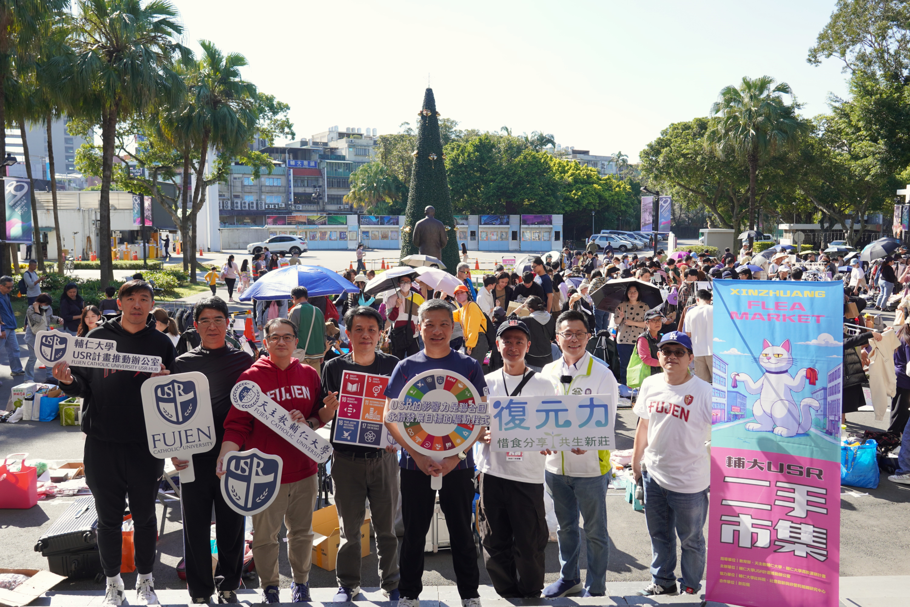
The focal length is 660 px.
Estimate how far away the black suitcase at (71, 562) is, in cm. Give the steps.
Opposite edges: (49, 569), (100, 561)
Actual size ~ 35.0 cm
Size in pixels = sqrt((100 - 49)**2 + (569 - 561)**2) = 52 px
Depth = focal length * actual size / size in pixels = 660 * 35.0 / 52 = 444.2 cm
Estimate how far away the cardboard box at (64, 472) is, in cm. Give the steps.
Opposite edges: (50, 476), (84, 467)
Actual size ~ 34.2 cm
Size in pixels = sqrt((84 - 50)**2 + (476 - 467)**2) = 35 px
Depth = focal length * actual size / size in pixels = 660 * 34.2 / 35 = 644.9 cm
